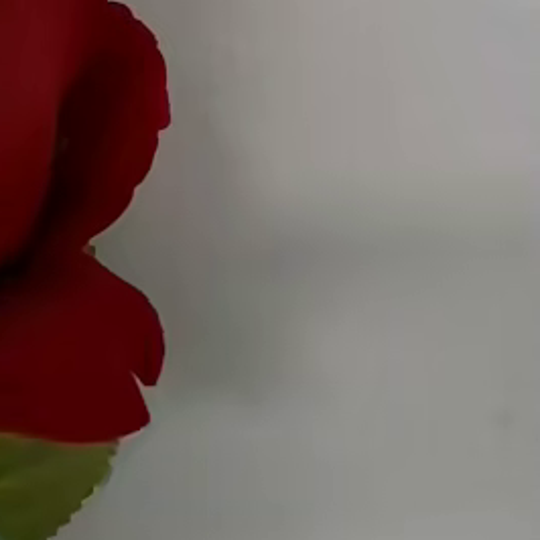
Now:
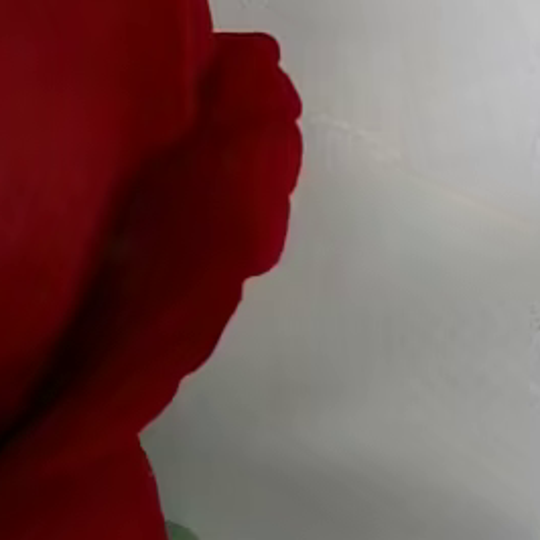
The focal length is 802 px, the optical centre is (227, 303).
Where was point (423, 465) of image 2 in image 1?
[230, 471]
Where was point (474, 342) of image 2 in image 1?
[260, 388]
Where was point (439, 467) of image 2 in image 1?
[242, 473]
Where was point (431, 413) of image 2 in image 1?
[234, 435]
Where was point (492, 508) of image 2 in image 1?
[281, 502]
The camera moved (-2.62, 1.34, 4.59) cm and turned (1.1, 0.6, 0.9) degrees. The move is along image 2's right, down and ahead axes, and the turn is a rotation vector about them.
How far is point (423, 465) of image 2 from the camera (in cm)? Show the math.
Same point in image 1: (230, 471)
Lens distortion: small
Corrected for the turn = (230, 471) rotated by (-1.1, -0.6, -0.9) degrees = (224, 487)
Disparity in x = 224 - 423 = -199 px
Pixels from centre = 224 - 227 = -3 px
Depth = (focal length * move right - pixels from centre * move ahead) / disparity = (802 * (-2.62) - (-3) * 4.59) / (-199) = (-2101.24 - (-13.77)) / (-199) = -2087.47 / (-199) = 10.5 cm
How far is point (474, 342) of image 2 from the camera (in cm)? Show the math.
Same point in image 1: (260, 388)
Lens distortion: small
Corrected for the turn = (260, 388) rotated by (-1.1, -0.6, -0.9) degrees = (253, 403)
Disparity in x = 253 - 474 = -221 px
Pixels from centre = 253 - 227 = 26 px
Depth = (focal length * move right - pixels from centre * move ahead) / disparity = (802 * (-2.62) - 26 * 4.59) / (-221) = (-2101.24 - 119.34) / (-221) = -2220.58 / (-221) = 10.0 cm
